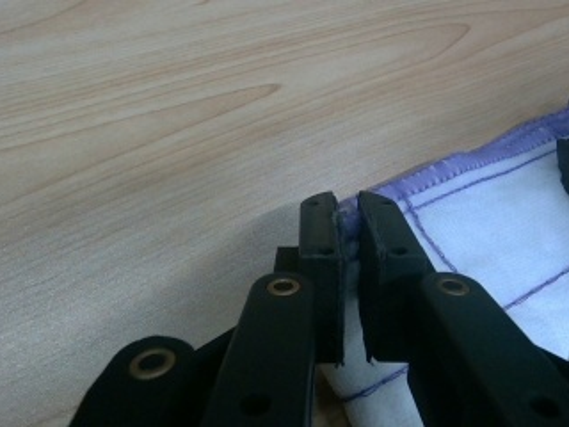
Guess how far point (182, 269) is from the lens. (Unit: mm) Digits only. 105
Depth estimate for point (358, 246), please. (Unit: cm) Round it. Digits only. 9
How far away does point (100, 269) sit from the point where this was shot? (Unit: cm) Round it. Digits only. 10
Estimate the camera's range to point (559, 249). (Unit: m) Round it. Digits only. 0.10
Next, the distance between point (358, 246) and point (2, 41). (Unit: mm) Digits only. 130
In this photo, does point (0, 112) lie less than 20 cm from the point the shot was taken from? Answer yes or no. yes
